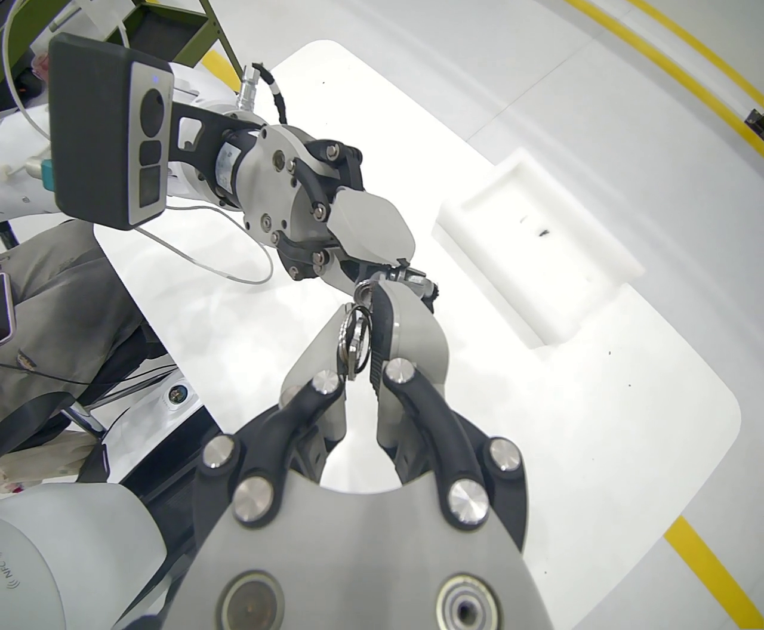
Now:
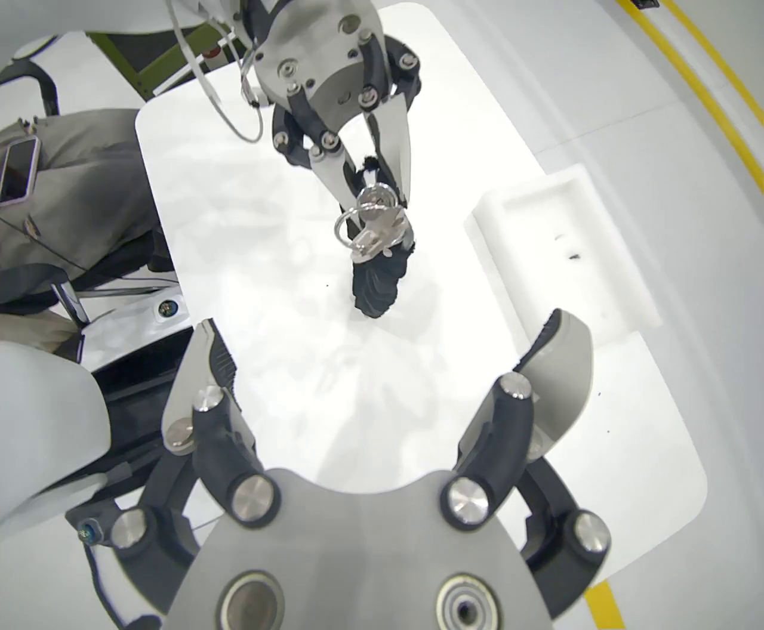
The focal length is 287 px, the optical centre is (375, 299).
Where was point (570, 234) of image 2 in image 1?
[533, 213]
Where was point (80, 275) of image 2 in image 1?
[84, 390]
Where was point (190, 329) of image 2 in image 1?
[203, 408]
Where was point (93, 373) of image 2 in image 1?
[124, 481]
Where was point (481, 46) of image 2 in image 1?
[395, 50]
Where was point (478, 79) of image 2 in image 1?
[403, 94]
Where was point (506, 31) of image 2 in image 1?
[414, 29]
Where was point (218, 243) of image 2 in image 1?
[208, 325]
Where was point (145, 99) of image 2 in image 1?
hidden
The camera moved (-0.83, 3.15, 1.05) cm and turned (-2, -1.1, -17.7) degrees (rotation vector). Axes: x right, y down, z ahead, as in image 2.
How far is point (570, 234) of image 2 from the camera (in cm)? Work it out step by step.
Same point in image 1: (533, 213)
Lens distortion: too large to triangulate
Depth: about 41.7 cm
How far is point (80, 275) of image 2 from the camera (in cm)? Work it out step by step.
Same point in image 1: (84, 390)
Lens distortion: too large to triangulate
Depth: about 58.5 cm
